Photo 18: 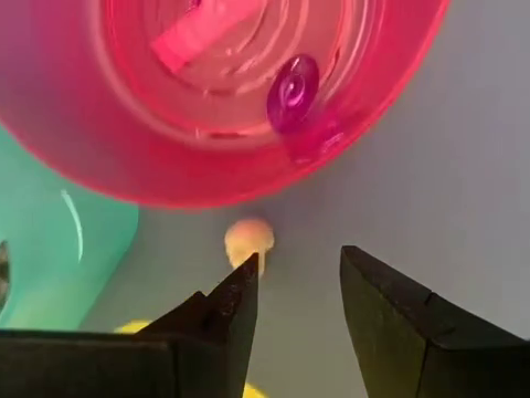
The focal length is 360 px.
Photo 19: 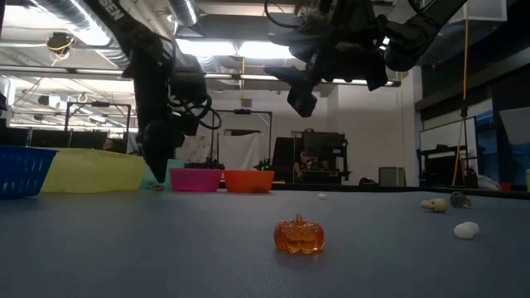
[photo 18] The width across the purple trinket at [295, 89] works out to 14 millimeters.
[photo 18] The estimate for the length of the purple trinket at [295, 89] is 25 millimeters.
